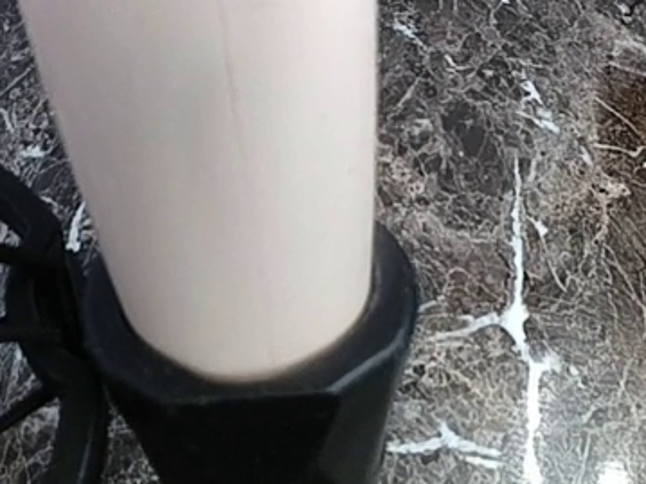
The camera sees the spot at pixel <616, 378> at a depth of 27.1 centimeters.
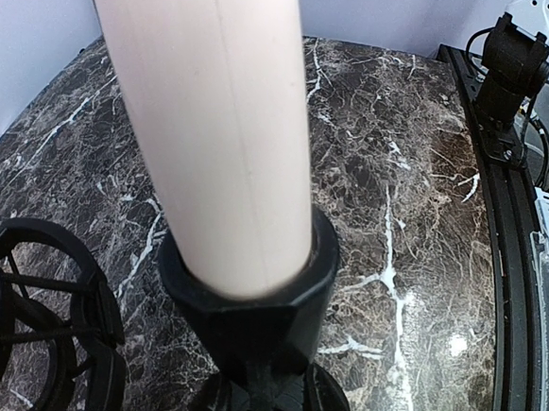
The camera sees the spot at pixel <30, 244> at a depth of 28.3 centimeters.
